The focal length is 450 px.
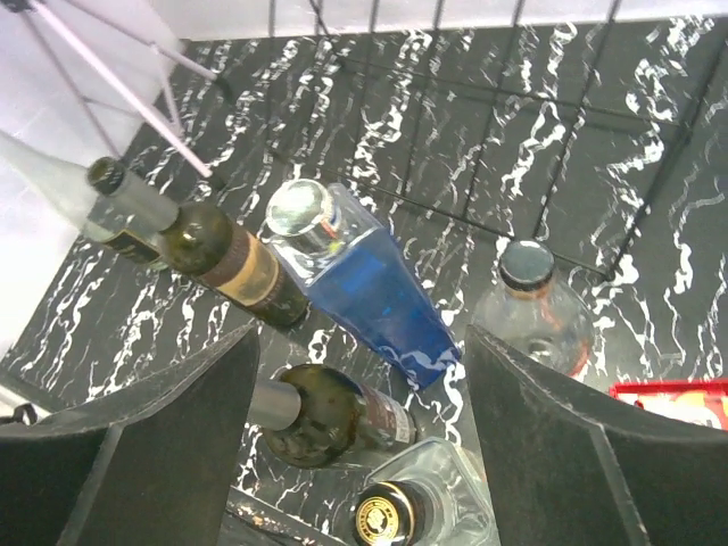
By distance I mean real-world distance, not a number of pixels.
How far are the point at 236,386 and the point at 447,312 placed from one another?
405mm

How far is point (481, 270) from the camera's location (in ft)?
1.68

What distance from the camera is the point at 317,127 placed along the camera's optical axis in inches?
27.16

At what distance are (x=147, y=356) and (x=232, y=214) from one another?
0.24 meters

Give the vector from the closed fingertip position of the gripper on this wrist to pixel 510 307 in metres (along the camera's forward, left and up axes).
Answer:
(0.115, -0.088, 0.002)

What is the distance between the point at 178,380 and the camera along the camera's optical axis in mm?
94

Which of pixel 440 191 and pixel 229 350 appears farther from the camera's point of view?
pixel 440 191

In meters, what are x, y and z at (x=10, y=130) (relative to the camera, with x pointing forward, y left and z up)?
(0.714, 0.573, 0.239)

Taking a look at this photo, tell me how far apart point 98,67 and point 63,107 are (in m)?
0.28

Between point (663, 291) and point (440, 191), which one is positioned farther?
point (440, 191)

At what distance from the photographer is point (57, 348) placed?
0.69 m

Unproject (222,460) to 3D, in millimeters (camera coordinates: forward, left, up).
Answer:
(111, 35, -46)

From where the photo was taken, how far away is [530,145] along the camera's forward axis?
0.55 meters

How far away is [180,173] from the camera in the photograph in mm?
759

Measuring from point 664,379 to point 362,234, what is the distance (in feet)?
1.13

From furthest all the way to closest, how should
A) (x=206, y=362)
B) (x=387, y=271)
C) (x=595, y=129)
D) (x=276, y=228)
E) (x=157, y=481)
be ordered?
(x=595, y=129) > (x=387, y=271) > (x=276, y=228) > (x=206, y=362) > (x=157, y=481)

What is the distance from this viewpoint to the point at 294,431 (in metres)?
0.29

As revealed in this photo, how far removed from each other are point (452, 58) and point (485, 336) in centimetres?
63.2

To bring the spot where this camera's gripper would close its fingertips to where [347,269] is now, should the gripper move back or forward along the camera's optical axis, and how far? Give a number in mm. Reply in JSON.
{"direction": "forward", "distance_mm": 103}

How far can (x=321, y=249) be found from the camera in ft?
0.78

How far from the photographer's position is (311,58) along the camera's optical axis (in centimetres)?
76.2

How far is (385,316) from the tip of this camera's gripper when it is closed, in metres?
0.16

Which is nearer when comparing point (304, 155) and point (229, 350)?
point (229, 350)

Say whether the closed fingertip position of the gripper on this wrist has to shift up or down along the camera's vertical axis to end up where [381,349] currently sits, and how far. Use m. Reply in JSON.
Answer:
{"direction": "down", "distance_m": 0.035}

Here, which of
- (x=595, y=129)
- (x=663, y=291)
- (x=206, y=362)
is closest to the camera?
(x=206, y=362)

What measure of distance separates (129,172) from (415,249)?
1.067 feet

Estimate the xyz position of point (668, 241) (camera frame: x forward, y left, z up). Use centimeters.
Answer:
(45.4, -31.3, 3.7)
